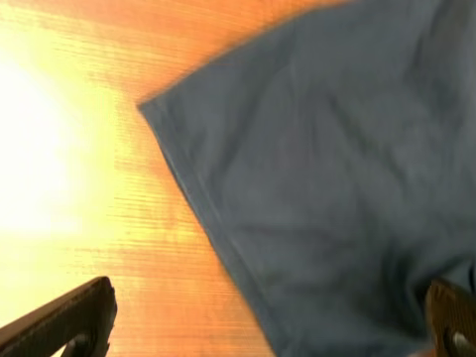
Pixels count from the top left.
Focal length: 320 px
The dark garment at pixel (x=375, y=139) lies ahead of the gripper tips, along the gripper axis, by 0.18 metres.
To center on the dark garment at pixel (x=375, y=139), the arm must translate right.
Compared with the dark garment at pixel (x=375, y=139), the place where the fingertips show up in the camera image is lower.
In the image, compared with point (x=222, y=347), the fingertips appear higher.
